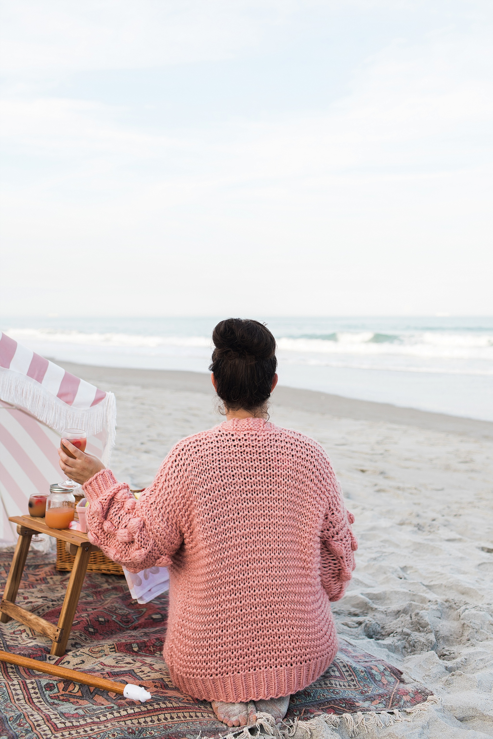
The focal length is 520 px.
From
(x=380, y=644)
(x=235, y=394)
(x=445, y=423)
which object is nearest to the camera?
(x=235, y=394)

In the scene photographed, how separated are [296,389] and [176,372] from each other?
14.4ft

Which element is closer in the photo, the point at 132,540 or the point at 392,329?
the point at 132,540

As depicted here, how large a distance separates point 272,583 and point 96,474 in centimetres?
76

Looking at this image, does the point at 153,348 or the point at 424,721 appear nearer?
the point at 424,721

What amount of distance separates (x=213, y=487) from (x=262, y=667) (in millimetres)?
664

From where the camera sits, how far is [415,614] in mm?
2828

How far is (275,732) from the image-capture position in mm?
1793

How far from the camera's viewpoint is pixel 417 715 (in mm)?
1992

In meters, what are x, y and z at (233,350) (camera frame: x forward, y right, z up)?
(1.78, -0.05, 0.07)

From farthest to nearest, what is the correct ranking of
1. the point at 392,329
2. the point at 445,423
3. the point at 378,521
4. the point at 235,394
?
the point at 392,329 > the point at 445,423 > the point at 378,521 > the point at 235,394

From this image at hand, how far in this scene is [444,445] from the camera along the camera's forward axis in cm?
690

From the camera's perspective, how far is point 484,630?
2.69 meters

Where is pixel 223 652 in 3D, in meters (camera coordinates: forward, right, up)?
(1.85, -0.08, -1.00)

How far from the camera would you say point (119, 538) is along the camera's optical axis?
182 centimetres

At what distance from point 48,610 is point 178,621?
109cm

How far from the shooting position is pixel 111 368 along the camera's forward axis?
15461 mm

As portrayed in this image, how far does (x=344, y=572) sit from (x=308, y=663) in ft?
1.17

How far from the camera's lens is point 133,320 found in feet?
171

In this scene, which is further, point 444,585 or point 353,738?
point 444,585

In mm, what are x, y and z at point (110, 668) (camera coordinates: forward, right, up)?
(2182, -567, -1248)

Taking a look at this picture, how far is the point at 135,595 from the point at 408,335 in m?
25.1

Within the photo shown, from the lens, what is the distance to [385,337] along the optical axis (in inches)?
1037
